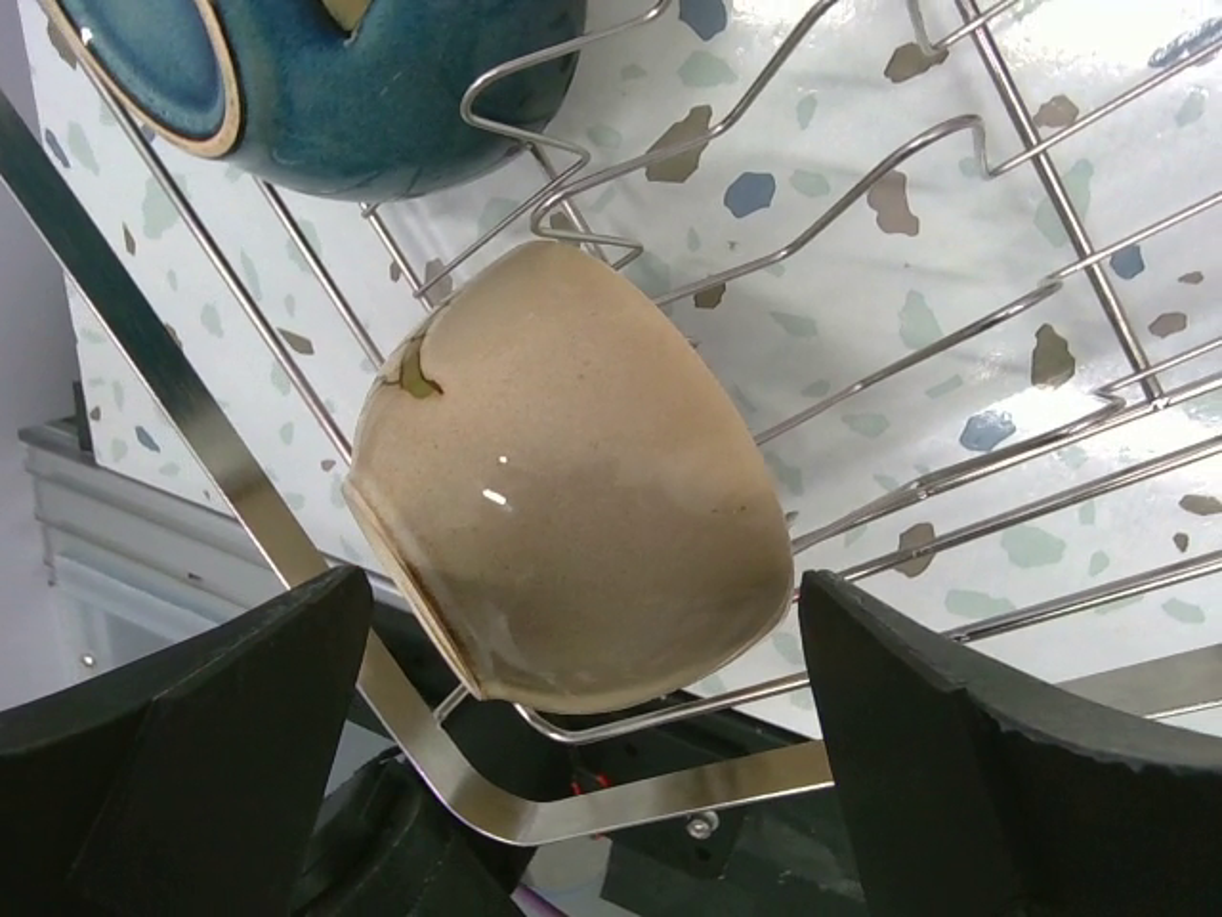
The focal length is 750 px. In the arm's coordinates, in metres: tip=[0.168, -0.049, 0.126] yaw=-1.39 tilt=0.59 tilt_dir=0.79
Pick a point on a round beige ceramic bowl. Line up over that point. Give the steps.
Round beige ceramic bowl: at (562, 491)
Going straight down, the gripper lands at: (582, 587)
Gap right in the image: about -0.001 m
Gap up in the image: about 0.024 m
Image right, in the arm's axes = (cos(yaw), sin(yaw)) = (cos(-1.39), sin(-1.39)) = (0.180, -0.984)
Image up, in the arm's axes = (-sin(yaw), cos(yaw)) = (0.984, 0.180)
Move = gap right * image right + gap up * image up = -0.001 * (0.180, -0.984) + 0.024 * (0.984, 0.180) = (0.023, 0.005) m
New position = tip + move = (0.168, -0.049) + (0.023, 0.005) = (0.191, -0.044) m
Distance to move = sqrt(0.023^2 + 0.005^2) = 0.024 m
Lined up to begin with (within 0.02 m)? 0.024 >= 0.02, so no
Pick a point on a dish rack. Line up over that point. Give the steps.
Dish rack: at (1180, 682)
Going straight down, the gripper lands at: (582, 587)
Gap right in the image: about 0.109 m
Gap up in the image: about -0.007 m
Image right, in the arm's axes = (cos(yaw), sin(yaw)) = (cos(-1.39), sin(-1.39)) = (0.180, -0.984)
Image up, in the arm's axes = (-sin(yaw), cos(yaw)) = (0.984, 0.180)
Move = gap right * image right + gap up * image up = 0.109 * (0.180, -0.984) + (-0.007) * (0.984, 0.180) = (0.013, -0.109) m
New position = tip + move = (0.168, -0.049) + (0.013, -0.109) = (0.181, -0.158) m
Distance to move = sqrt(0.013^2 + (-0.109)^2) = 0.110 m
Lined up to begin with (within 0.02 m)? 0.110 >= 0.02, so no
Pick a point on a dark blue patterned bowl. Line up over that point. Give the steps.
Dark blue patterned bowl: at (329, 96)
Going straight down, the gripper lands at: (582, 587)
Gap right in the image: about -0.056 m
Gap up in the image: about 0.090 m
Image right, in the arm's axes = (cos(yaw), sin(yaw)) = (cos(-1.39), sin(-1.39)) = (0.180, -0.984)
Image up, in the arm's axes = (-sin(yaw), cos(yaw)) = (0.984, 0.180)
Move = gap right * image right + gap up * image up = -0.056 * (0.180, -0.984) + 0.090 * (0.984, 0.180) = (0.078, 0.071) m
New position = tip + move = (0.168, -0.049) + (0.078, 0.071) = (0.246, 0.022) m
Distance to move = sqrt(0.078^2 + 0.071^2) = 0.105 m
Lined up to begin with (within 0.02 m)? 0.105 >= 0.02, so no
